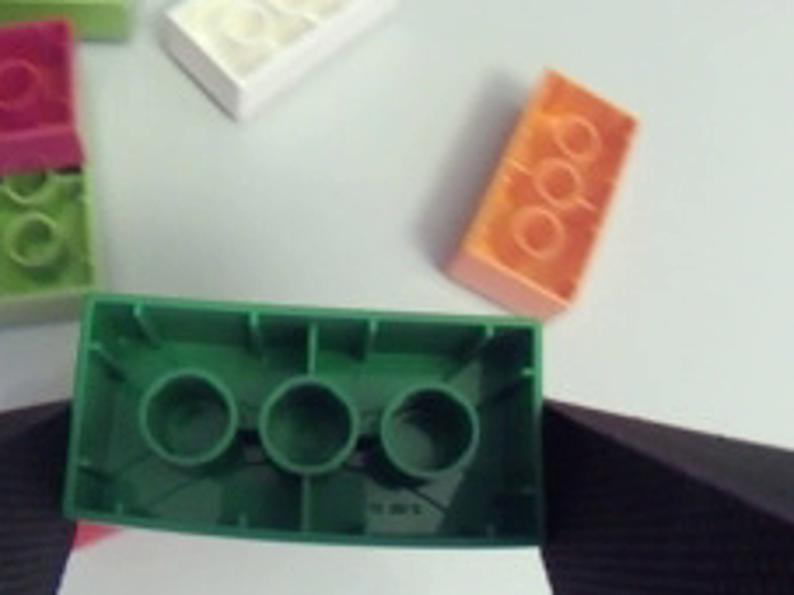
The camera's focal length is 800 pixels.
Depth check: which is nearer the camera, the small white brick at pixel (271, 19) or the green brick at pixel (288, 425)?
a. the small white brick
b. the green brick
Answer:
b
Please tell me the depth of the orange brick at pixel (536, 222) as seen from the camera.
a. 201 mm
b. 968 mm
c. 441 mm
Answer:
a
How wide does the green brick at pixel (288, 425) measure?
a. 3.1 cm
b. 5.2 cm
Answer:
a
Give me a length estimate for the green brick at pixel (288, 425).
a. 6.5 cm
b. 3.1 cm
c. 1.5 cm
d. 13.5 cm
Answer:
a
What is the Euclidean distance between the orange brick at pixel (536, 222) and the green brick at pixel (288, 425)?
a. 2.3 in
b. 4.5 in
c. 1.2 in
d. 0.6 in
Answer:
b
